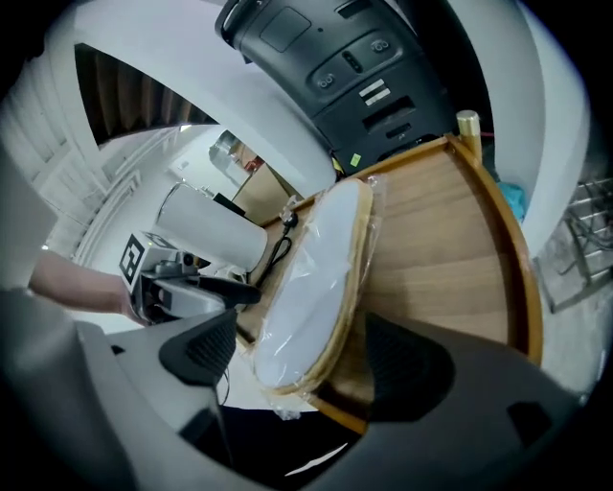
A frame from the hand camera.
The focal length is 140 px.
Prompt: Kindly provide the distance between the slippers at 311,279 and the spot at pixel 383,282.
Response: 2.7 inches

Prompt: What's the distance between the spot at pixel 283,189 and the spot at pixel 185,264?
Response: Looks like 22.9 inches.

Prompt: Which one is closer up, the spot at pixel 383,282 or the spot at pixel 425,321?
Response: The spot at pixel 425,321 is nearer the lens.

Prompt: Tell me the distance from the viewpoint to the spot at pixel 185,264.
Response: About 7.1 inches.

